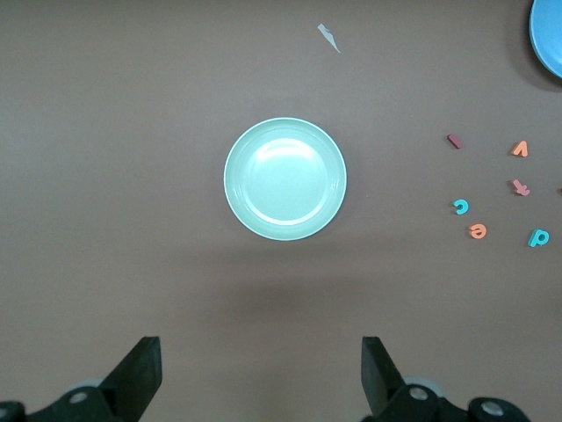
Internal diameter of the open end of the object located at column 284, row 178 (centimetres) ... 18
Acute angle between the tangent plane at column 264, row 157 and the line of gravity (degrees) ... 86
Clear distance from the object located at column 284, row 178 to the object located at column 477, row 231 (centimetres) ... 22
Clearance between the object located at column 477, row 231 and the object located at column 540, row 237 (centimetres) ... 7
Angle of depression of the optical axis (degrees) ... 83
